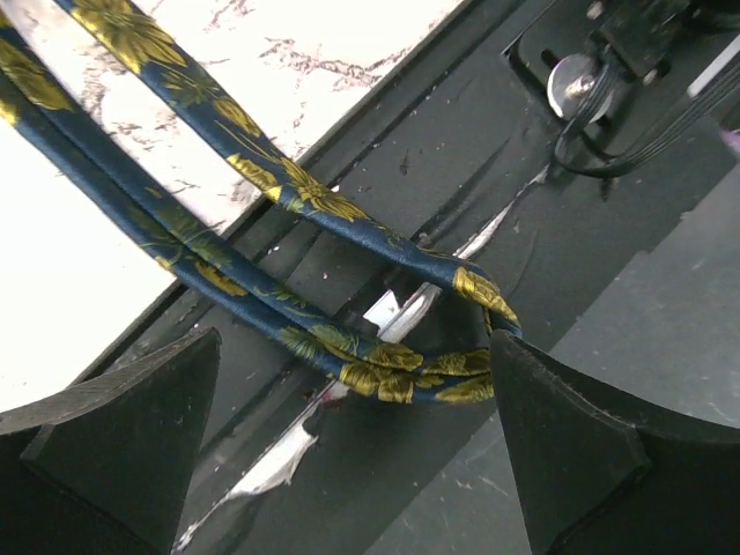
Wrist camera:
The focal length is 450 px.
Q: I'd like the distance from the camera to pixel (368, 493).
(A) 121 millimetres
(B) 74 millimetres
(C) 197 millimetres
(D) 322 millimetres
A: C
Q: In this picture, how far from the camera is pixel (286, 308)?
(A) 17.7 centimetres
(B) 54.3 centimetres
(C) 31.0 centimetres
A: A
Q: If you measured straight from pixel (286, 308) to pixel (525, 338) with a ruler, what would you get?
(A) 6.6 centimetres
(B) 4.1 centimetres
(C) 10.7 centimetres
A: C
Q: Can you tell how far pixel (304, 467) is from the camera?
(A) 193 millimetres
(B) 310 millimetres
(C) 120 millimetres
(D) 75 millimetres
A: A
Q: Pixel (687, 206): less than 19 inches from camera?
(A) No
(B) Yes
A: B
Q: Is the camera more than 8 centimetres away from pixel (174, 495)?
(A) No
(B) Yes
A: B
